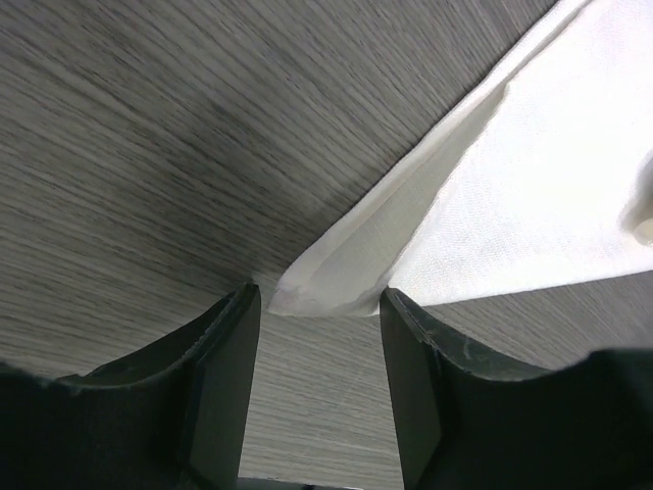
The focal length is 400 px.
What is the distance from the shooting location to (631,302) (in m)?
0.304

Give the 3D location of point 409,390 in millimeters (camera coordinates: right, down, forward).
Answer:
(20, 36, 100)

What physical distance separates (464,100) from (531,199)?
0.073 metres

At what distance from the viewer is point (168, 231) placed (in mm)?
129

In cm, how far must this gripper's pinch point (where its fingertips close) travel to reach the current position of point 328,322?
2.9

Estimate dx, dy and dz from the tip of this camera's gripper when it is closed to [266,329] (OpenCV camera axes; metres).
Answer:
(-0.021, 0.015, 0.012)

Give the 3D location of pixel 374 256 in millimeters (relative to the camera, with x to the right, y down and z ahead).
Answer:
(19, 4, 162)

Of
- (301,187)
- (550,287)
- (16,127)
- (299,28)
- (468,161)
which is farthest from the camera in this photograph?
(550,287)

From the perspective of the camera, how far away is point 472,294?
0.207 metres

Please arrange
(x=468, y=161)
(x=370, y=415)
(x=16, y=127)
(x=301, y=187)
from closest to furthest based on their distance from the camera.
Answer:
1. (x=16, y=127)
2. (x=301, y=187)
3. (x=468, y=161)
4. (x=370, y=415)

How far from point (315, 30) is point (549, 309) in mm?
222

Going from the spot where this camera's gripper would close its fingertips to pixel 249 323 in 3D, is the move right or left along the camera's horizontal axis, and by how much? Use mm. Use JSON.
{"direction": "left", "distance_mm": 22}

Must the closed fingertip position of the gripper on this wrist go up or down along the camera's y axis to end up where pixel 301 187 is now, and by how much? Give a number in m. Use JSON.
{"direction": "up", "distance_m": 0.040}

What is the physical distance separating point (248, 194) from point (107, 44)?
0.187 feet

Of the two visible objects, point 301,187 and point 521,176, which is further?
point 521,176

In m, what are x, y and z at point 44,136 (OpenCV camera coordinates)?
(-0.075, -0.029, 0.105)

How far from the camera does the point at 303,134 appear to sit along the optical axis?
0.449ft

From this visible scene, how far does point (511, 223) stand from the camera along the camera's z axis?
0.202m

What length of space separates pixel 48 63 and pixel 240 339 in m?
0.087

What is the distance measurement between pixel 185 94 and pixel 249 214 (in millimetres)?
43

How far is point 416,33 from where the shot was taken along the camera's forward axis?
0.141 metres

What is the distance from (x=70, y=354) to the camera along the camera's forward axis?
130mm

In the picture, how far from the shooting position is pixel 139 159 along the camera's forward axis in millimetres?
117

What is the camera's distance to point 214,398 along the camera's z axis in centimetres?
9.0

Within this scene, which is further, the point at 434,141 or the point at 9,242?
the point at 434,141

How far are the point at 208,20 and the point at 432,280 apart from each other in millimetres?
135

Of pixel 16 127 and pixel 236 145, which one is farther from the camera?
pixel 236 145
